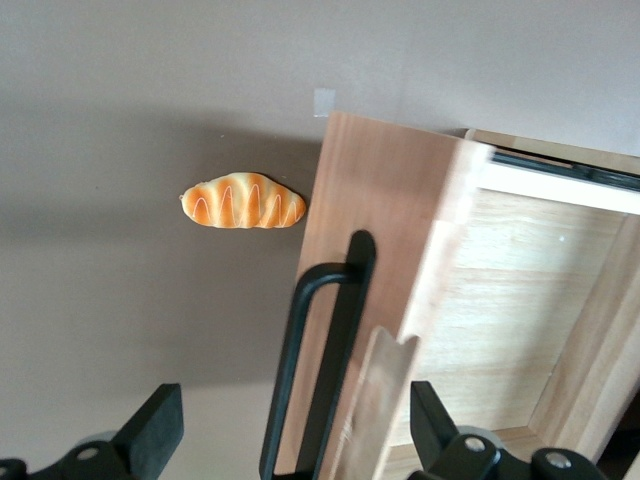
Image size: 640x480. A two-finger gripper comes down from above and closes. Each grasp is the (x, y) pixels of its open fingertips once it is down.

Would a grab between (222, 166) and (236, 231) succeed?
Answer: Yes

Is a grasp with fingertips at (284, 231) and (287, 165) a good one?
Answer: No

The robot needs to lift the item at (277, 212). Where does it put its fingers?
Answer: [[243, 231], [248, 162]]

